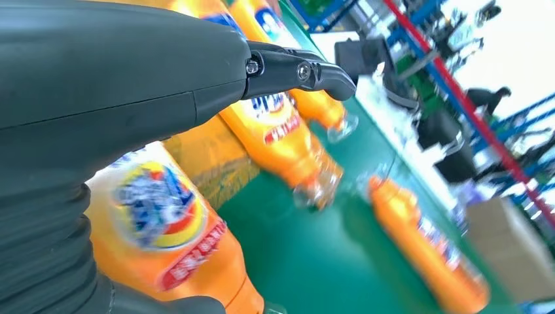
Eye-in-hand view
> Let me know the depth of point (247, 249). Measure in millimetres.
302 millimetres
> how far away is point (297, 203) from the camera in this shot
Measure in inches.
15.7 inches
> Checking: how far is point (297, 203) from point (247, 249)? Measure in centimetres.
12.0 centimetres
